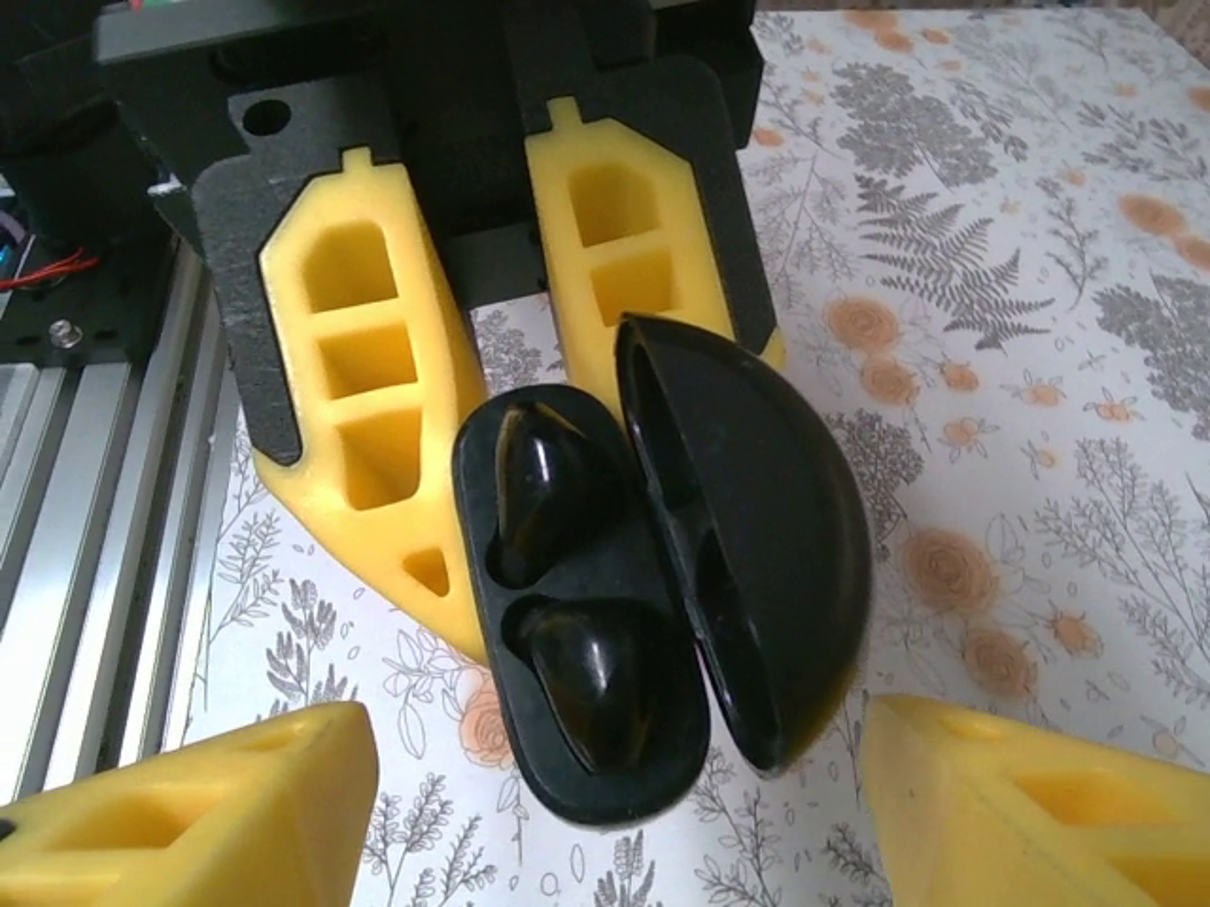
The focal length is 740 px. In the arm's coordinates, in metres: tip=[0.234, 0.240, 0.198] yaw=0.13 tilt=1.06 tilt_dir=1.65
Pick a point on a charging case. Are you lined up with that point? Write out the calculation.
Charging case: at (643, 605)
Spot straight below the gripper: (619, 734)
Error right in the picture ≈ 0.001 m
Error up in the picture ≈ 0.006 m
Picture right, in the arm's axes = (cos(yaw), sin(yaw)) = (cos(0.13), sin(0.13)) = (0.992, 0.130)
Picture up, in the arm's axes = (-sin(yaw), cos(yaw)) = (-0.130, 0.992)
Move = error right * picture right + error up * picture up = 0.001 * (0.992, 0.130) + 0.006 * (-0.130, 0.992) = (0.000, 0.006) m
Goal = tip + move = (0.234, 0.240) + (0.000, 0.006) = (0.234, 0.246) m
Distance to move = sqrt(0.000^2 + 0.006^2) = 0.006 m
Lined up (within 0.02 m)? 0.006 < 0.02, so yes
